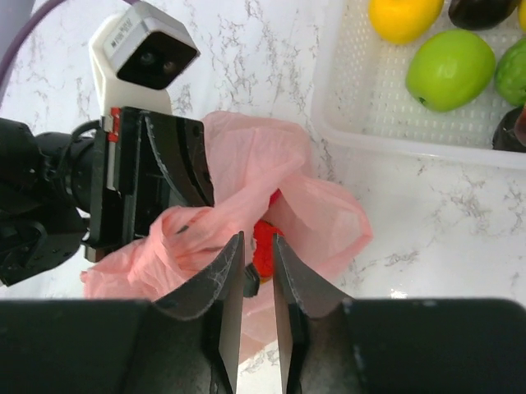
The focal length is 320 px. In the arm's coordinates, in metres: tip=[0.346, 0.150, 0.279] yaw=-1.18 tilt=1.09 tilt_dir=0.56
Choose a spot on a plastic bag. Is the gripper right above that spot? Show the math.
Plastic bag: pixel (258, 156)
Where the gripper would land: (328, 254)
Error right in the picture ≈ -0.018 m
Error up in the picture ≈ 0.061 m
Picture right, in the arm's axes = (cos(yaw), sin(yaw)) = (cos(-1.18), sin(-1.18)) = (0.381, -0.925)
Picture up, in the arm's axes = (-sin(yaw), cos(yaw)) = (0.925, 0.381)
Move = error right × picture right + error up × picture up = -0.018 × (0.381, -0.925) + 0.061 × (0.925, 0.381) = (0.050, 0.040) m
Target = tip + move = (0.346, 0.150) + (0.050, 0.040) = (0.396, 0.190) m
Length of the move = √(0.050² + 0.040²) = 0.064 m
Lined up (within 0.02 m)? 0.064 ≥ 0.02, so no
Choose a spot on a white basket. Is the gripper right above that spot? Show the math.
White basket: pixel (364, 108)
Where the gripper would land: (328, 254)
Error right in the picture ≈ 0.055 m
Error up in the picture ≈ 0.184 m
Picture right, in the arm's axes = (cos(yaw), sin(yaw)) = (cos(-1.18), sin(-1.18)) = (0.381, -0.925)
Picture up, in the arm's axes = (-sin(yaw), cos(yaw)) = (0.925, 0.381)
Move = error right × picture right + error up × picture up = 0.055 × (0.381, -0.925) + 0.184 × (0.925, 0.381) = (0.191, 0.019) m
Target = tip + move = (0.346, 0.150) + (0.191, 0.019) = (0.537, 0.169) m
Length of the move = √(0.191² + 0.019²) = 0.192 m
Lined up (within 0.02 m)? 0.192 ≥ 0.02, so no
